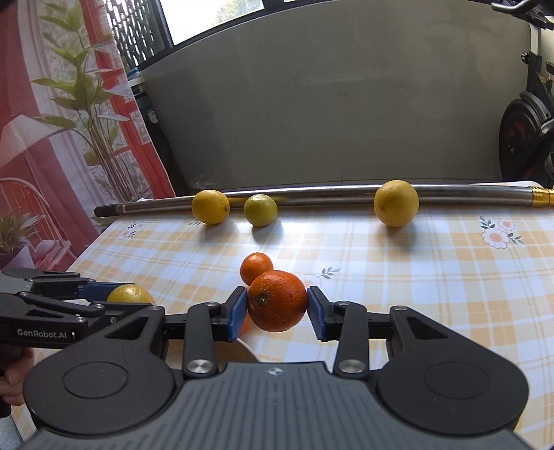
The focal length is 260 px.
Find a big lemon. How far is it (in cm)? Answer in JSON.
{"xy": [210, 205], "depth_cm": 38.1}
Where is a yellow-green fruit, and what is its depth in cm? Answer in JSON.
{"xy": [397, 200], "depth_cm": 26.7}
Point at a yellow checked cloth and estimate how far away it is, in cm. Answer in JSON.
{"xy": [476, 268], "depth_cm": 20.8}
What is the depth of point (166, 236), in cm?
42.2
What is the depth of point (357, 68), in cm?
100.9
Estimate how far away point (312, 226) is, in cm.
34.4
